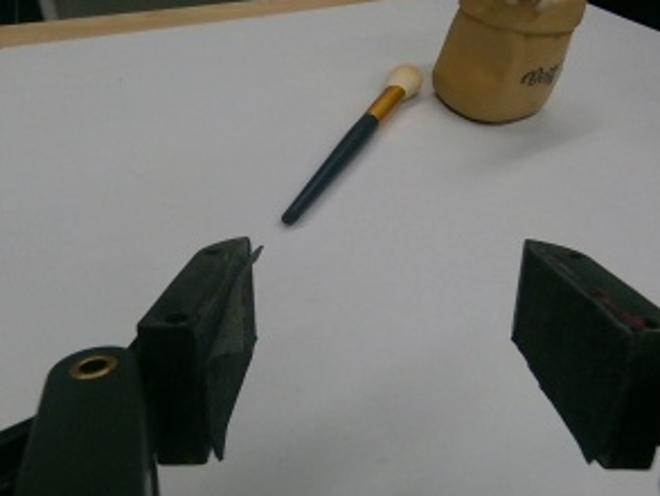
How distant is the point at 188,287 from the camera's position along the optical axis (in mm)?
81

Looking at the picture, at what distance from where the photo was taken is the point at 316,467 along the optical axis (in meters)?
0.150

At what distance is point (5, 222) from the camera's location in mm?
217

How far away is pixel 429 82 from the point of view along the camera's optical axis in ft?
1.200

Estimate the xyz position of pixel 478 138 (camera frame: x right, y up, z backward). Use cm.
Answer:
(9.5, 7.0, -31.1)

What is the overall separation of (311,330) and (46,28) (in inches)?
15.45

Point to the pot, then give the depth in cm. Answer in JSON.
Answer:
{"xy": [507, 50], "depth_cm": 29.2}

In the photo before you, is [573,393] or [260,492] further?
[260,492]

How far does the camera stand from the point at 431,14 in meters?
0.486

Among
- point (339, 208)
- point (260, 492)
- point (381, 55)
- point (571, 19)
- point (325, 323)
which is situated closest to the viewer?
point (260, 492)

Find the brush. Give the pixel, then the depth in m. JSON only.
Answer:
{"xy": [350, 147], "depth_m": 0.271}

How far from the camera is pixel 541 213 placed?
0.260 meters

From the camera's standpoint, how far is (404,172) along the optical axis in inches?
10.87

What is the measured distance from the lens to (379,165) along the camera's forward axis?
27.7 cm

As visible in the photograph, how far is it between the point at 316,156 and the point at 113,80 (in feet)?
0.499

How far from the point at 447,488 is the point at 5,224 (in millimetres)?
208

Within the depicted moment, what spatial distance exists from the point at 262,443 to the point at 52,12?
1.665 meters

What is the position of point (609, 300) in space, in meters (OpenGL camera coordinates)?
(0.044, -0.008, -0.076)

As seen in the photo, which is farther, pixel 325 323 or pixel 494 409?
pixel 325 323
